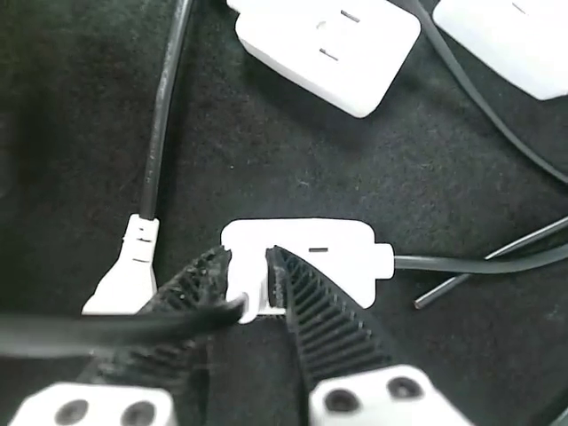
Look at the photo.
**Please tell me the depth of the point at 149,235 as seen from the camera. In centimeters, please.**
13.2cm.

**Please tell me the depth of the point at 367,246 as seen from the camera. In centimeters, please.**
12.8cm.

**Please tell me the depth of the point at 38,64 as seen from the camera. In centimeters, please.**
13.7cm.

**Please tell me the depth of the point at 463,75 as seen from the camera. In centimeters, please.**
13.6cm.

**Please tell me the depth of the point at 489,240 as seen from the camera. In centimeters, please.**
14.3cm.

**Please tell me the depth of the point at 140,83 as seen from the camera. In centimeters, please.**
13.7cm.

